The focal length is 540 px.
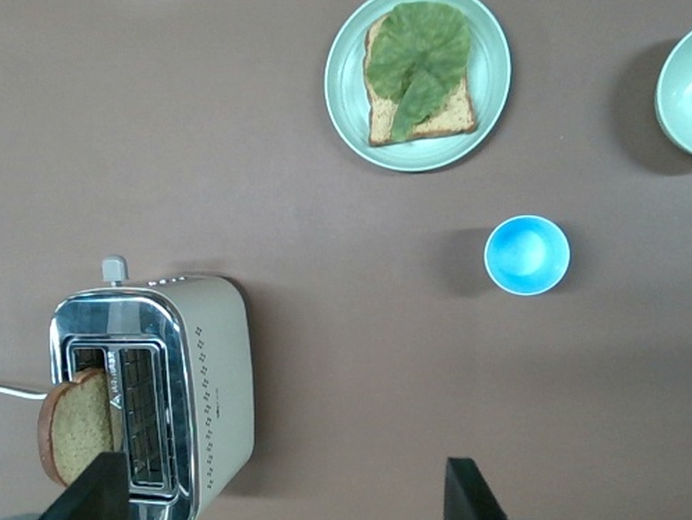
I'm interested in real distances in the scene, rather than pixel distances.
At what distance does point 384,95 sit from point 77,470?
49.4 centimetres

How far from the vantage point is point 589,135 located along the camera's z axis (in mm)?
587

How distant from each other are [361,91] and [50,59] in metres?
0.428

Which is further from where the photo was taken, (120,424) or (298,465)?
(298,465)

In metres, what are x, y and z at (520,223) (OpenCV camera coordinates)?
(0.178, -0.037, 0.561)

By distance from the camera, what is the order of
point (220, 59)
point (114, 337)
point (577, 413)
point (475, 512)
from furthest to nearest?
point (220, 59), point (577, 413), point (114, 337), point (475, 512)

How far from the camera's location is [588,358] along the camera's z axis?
59.7 centimetres

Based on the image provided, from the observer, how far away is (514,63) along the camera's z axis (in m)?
0.598

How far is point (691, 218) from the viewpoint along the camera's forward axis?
1.876ft

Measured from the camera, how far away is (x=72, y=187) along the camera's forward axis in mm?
710

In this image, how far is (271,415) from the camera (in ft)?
2.205

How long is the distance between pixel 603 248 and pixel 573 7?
0.837ft

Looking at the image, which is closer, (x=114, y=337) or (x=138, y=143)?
(x=114, y=337)

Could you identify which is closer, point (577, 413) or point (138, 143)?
point (577, 413)

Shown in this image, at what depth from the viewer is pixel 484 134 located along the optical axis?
0.585 metres

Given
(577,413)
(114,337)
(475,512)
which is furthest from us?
(577,413)

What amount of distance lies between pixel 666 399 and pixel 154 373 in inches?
21.06

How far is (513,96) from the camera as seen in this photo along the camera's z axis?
23.61 inches

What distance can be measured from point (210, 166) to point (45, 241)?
267 millimetres

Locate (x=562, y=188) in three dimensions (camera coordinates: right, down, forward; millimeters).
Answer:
(233, -77, 595)

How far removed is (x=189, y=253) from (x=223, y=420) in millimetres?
225

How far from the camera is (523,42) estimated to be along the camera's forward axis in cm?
59.5

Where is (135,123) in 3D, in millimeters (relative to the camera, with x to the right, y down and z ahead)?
(-271, -176, 687)
